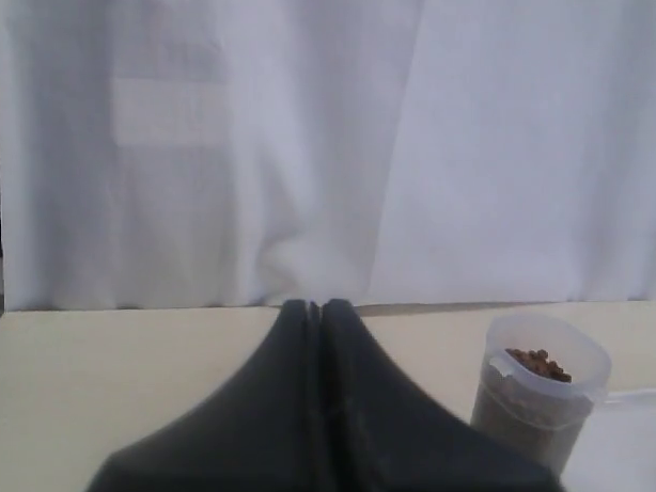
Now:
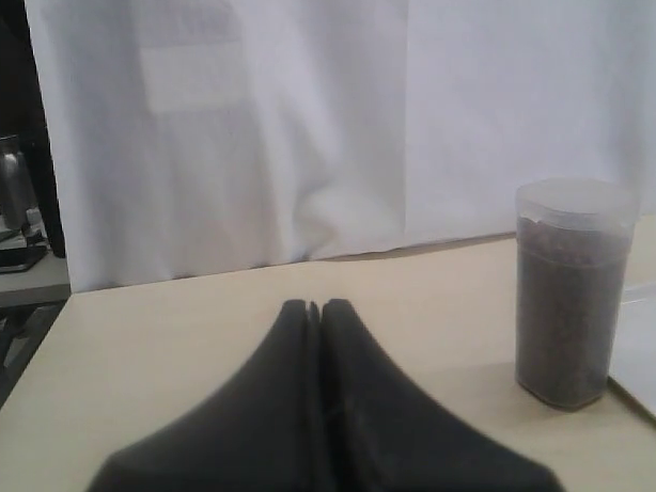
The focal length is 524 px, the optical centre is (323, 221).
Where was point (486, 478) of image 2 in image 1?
on the gripper
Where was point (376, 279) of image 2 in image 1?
hidden
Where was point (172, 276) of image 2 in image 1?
[117, 306]
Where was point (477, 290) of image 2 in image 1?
[428, 373]
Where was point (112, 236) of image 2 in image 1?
[57, 260]
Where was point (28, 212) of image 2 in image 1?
out of view
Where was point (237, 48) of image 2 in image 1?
[220, 89]
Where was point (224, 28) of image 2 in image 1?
[209, 67]
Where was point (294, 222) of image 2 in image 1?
[254, 268]
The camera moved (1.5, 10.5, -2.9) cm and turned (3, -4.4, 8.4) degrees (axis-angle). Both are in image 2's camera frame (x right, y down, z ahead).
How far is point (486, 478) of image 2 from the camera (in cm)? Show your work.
In image 1: it moves with the camera, so can't triangulate
Depth by eye ≈ 5.3 cm
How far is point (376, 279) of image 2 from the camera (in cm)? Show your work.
In image 1: hidden, so can't triangulate
Depth by eye ≈ 68.2 cm
